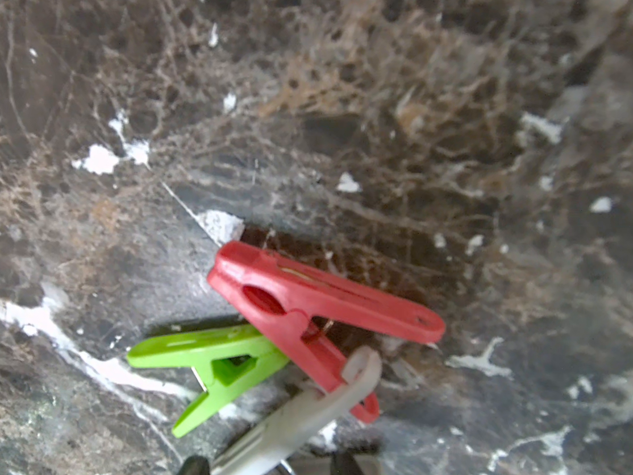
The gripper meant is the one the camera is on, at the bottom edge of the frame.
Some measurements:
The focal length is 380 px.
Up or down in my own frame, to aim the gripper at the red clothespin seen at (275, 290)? Up
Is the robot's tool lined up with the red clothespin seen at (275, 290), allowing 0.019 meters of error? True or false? False
